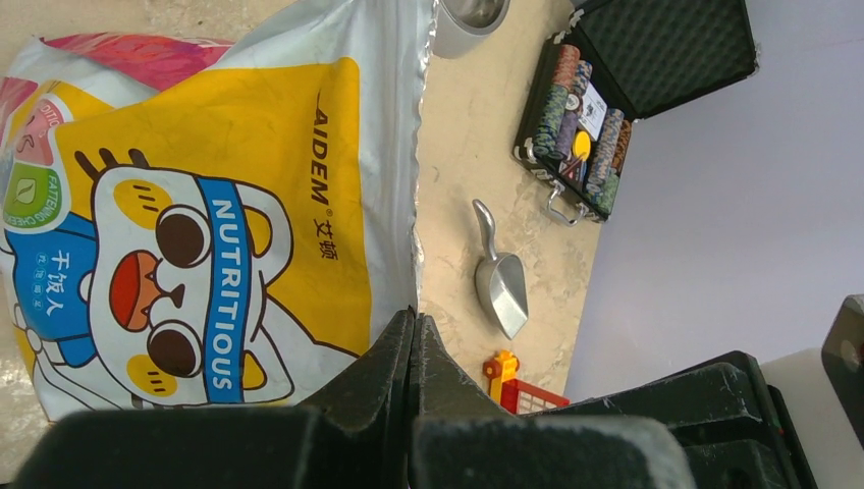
**Question:** in this photo, which way does the bag at (x=208, y=168) have to slide to end up at the handle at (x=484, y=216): right or left?
**Answer:** right

**Question:** Camera-relative depth: does the bag at (x=208, y=168) move closer or farther to get to the handle?
**Answer:** farther

